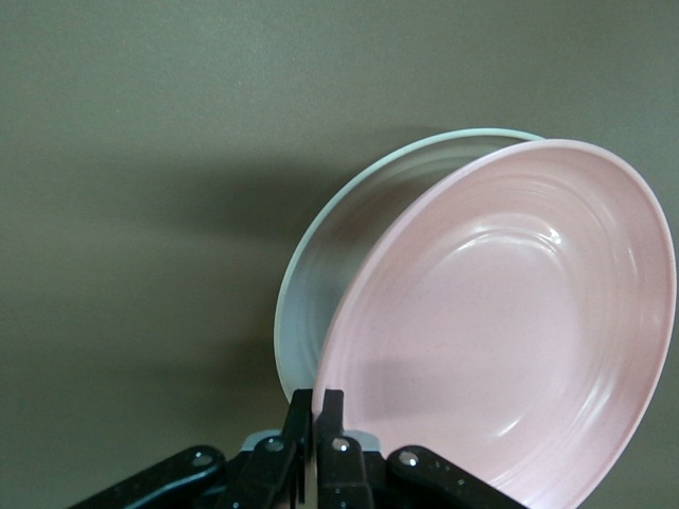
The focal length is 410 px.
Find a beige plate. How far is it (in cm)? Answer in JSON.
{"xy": [318, 276], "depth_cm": 19.9}
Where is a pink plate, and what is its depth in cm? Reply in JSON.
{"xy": [509, 339], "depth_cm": 20.3}
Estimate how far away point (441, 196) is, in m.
0.156
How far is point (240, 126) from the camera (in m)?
0.183
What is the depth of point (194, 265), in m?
0.198
